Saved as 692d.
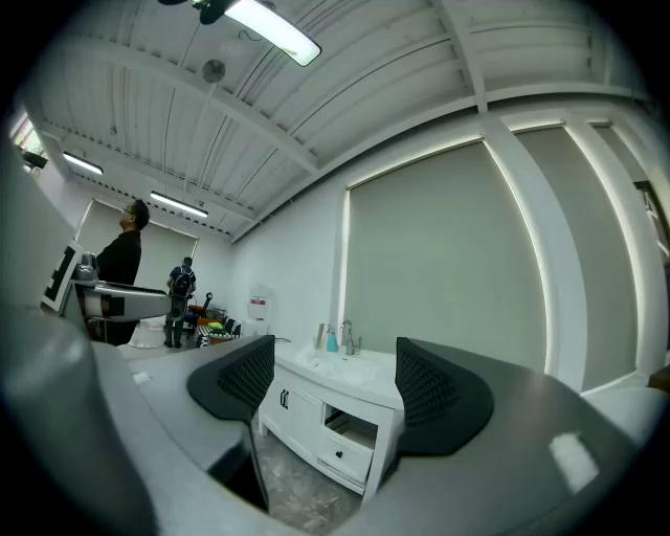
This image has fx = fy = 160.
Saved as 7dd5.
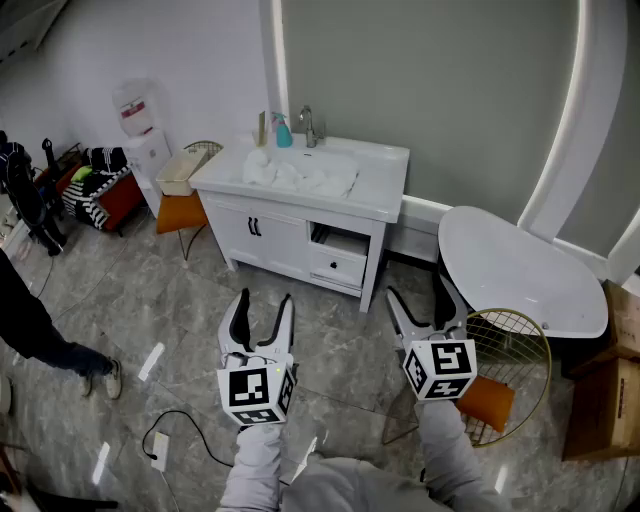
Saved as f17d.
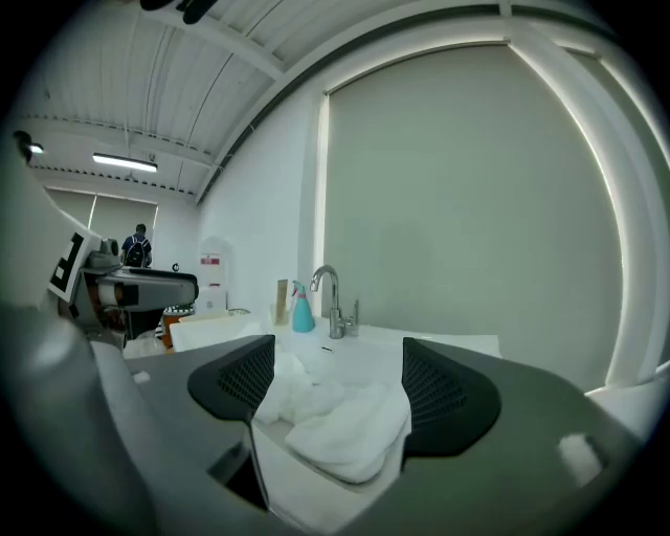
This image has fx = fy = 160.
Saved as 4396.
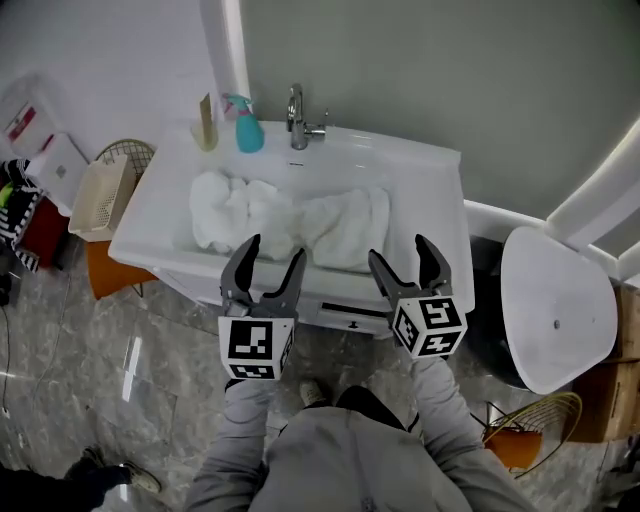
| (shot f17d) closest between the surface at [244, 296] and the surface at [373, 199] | The surface at [373, 199]. |
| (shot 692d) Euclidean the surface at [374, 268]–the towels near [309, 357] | 86 cm. |
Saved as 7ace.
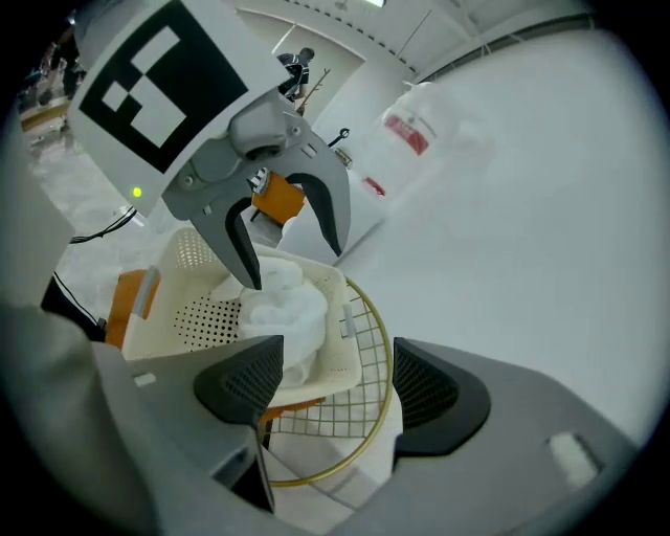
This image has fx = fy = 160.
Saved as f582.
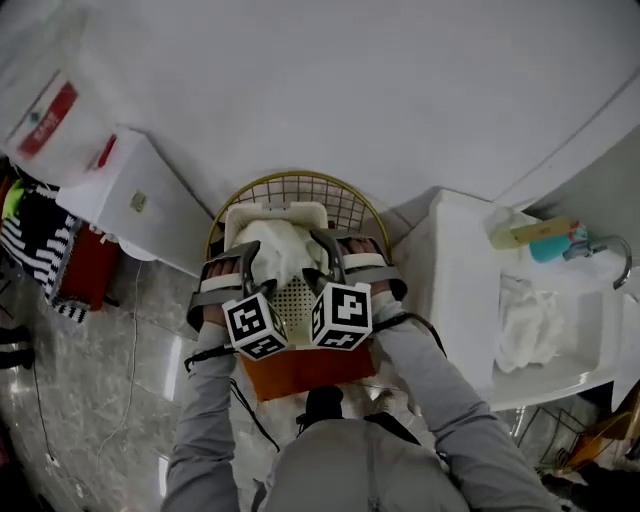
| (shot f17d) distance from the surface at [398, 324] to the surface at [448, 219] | 46 cm. |
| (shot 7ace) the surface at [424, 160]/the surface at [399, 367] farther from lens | The surface at [424, 160]. |
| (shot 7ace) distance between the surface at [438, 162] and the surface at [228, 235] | 64 cm. |
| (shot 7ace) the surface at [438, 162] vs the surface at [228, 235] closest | The surface at [228, 235]. |
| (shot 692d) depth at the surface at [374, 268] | 132 cm. |
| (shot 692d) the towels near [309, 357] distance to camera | 93 cm. |
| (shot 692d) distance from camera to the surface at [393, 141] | 133 cm. |
